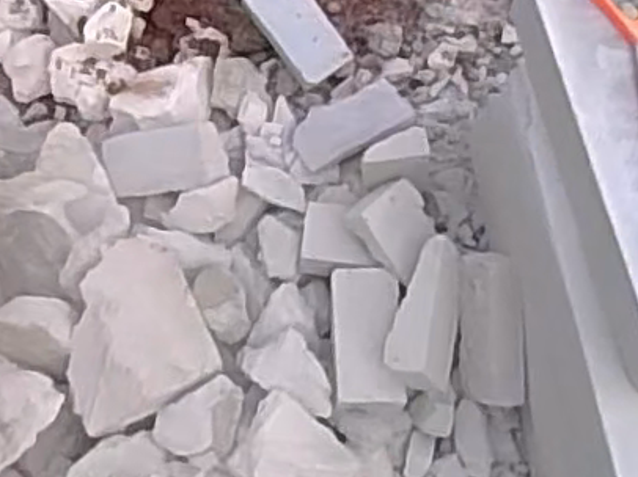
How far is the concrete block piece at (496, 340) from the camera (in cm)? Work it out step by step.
Edges: (492, 252), (491, 407)
Actual size ≈ 21.7 cm
Apparent size = √((492 - 491)² + (407 - 252)²) = 155 px
Focal length ≈ 970 px
Depth = focal length × actual size / apparent size = 970 × 21.7 / 155 = 135.8 cm
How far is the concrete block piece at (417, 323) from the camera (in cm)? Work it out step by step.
Edges: (439, 235), (413, 389)
Actual size ≈ 22.2 cm
Apparent size = √((439 - 413)² + (389 - 235)²) = 156 px
Depth = focal length × actual size / apparent size = 970 × 22.2 / 156 = 138.0 cm
